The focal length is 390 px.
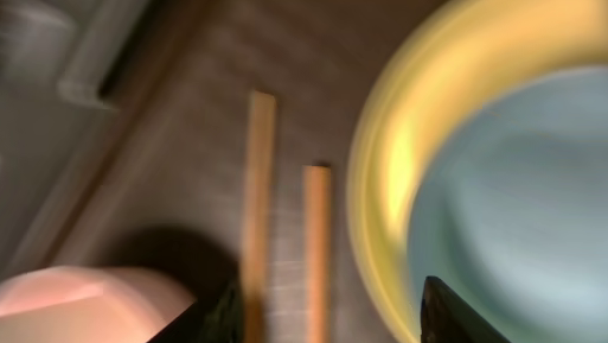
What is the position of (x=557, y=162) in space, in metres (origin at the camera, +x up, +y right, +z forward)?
(0.004, 0.110, 0.159)

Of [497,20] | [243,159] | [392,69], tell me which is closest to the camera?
[497,20]

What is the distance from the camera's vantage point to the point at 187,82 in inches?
8.25

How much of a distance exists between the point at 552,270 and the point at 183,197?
0.597 ft

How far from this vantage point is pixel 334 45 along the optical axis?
0.612 ft

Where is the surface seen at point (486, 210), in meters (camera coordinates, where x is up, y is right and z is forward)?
(-0.017, 0.082, 0.167)

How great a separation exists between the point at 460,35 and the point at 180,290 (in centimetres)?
18.5

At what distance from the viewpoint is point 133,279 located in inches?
7.33

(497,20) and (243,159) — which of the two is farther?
(243,159)

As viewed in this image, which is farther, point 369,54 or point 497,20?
point 369,54

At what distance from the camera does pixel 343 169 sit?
0.19 m

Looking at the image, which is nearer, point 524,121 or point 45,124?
point 524,121

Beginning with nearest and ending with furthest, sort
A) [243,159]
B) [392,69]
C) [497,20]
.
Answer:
[497,20] < [392,69] < [243,159]

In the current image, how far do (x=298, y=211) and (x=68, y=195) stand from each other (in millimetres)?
132

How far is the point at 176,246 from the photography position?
21.2 centimetres

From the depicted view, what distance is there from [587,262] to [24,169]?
10.36 inches

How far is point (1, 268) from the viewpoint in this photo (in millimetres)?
224

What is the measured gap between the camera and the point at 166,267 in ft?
0.70

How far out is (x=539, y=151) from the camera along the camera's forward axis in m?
0.16

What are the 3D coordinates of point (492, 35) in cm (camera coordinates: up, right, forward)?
(5.7, 7.9, 15.6)

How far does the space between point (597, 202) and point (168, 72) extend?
215mm

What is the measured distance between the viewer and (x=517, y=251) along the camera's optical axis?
16.4 centimetres

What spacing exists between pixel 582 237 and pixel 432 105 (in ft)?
0.28
